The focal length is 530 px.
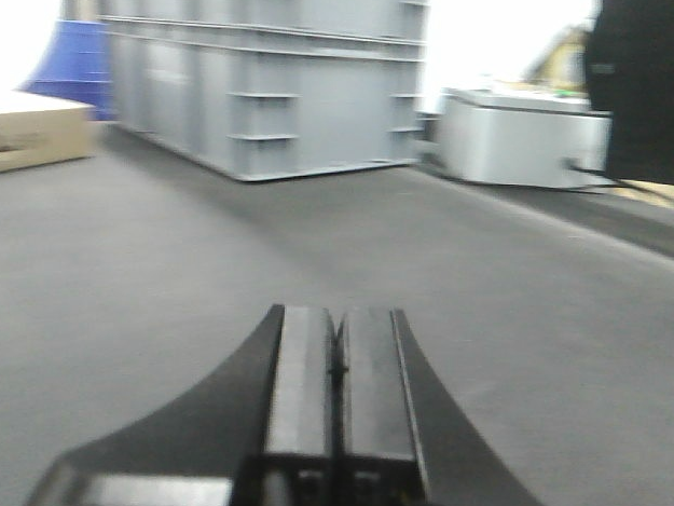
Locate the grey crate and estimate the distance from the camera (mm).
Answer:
(262, 81), 786 mm

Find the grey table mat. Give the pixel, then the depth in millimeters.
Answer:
(154,275), 494 millimeters

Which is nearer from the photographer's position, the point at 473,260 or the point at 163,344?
the point at 163,344

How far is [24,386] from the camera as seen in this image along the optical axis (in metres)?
0.326

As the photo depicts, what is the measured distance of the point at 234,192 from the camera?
0.776m

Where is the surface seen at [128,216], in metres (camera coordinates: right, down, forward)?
(-0.253, -0.045, 0.645)

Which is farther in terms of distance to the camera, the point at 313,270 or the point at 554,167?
the point at 554,167

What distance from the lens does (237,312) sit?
43.9cm

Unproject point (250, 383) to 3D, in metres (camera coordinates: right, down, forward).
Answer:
(-0.013, 0.020, 0.084)

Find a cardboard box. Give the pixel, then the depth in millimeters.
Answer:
(36, 128), 807 millimeters

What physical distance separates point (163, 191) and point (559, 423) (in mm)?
593

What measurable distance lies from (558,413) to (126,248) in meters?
0.422

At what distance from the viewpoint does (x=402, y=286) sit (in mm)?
522

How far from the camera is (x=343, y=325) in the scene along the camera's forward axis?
10.3 centimetres

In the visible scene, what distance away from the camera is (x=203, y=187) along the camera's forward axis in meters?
0.788

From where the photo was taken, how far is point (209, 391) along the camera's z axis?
0.081m

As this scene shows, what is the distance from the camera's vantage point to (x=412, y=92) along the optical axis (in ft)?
3.194

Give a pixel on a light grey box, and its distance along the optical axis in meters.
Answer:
(520, 136), 0.909 meters

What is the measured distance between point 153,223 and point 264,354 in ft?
1.879

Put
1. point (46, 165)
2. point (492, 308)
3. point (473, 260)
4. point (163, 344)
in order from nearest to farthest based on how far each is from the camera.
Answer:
point (163, 344), point (492, 308), point (473, 260), point (46, 165)

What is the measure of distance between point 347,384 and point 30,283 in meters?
0.458
